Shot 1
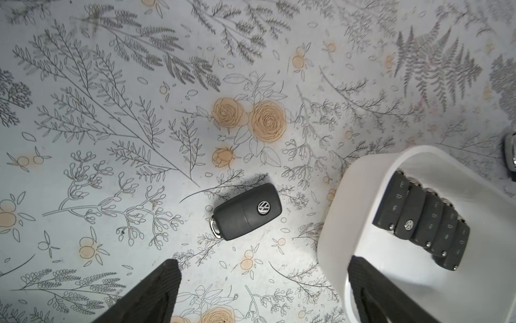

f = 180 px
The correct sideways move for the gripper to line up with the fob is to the right.
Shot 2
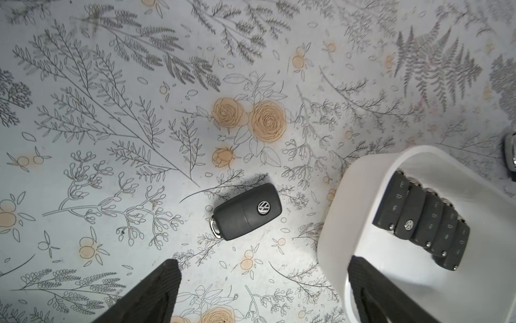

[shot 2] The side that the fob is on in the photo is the right.
